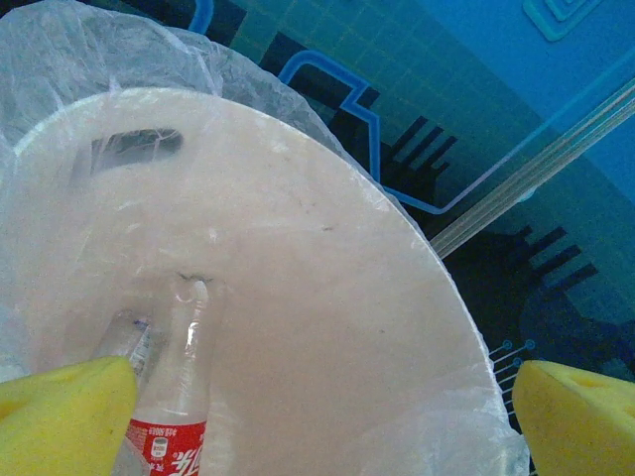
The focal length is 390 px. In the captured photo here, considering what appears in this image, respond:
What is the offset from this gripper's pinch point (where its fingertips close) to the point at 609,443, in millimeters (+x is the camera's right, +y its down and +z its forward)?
(47, 0, -29)

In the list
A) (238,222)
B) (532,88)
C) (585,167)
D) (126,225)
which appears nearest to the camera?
(126,225)

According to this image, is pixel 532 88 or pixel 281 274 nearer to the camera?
pixel 281 274

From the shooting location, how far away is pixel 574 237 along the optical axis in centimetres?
69.8

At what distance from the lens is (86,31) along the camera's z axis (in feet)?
0.60

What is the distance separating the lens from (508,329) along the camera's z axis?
2.496ft

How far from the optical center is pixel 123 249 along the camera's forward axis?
0.28 metres

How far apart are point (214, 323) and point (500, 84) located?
0.54 meters

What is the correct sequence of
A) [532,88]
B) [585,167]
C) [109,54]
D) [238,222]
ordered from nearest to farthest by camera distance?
[109,54] < [238,222] < [532,88] < [585,167]

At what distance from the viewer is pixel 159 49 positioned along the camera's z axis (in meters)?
0.20

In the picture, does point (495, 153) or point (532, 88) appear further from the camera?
point (495, 153)

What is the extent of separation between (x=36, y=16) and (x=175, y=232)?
0.17 meters

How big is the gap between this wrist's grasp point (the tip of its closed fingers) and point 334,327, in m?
0.24

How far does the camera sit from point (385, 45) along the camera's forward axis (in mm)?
485

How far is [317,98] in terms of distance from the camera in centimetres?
52.0

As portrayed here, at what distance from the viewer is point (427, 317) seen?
27.5 centimetres

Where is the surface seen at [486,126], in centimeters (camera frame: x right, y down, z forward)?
(28.6, -18.8, 65.0)

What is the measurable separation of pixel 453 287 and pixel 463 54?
40.2 cm

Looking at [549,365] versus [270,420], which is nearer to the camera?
[549,365]

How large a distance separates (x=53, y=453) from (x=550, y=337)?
2.633 feet

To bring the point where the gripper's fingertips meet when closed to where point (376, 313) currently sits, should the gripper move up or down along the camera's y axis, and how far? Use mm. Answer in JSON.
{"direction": "down", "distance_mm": 26}

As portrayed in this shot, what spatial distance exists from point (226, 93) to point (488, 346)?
749 mm

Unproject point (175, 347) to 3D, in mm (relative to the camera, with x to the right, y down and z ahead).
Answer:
(-119, 92, 322)

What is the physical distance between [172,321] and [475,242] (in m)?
0.71

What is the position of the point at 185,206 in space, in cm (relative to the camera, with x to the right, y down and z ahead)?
(-10.0, -2.3, 29.2)

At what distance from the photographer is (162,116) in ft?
0.70

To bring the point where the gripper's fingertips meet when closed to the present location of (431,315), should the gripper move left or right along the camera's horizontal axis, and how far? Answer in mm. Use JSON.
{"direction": "right", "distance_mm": 79}
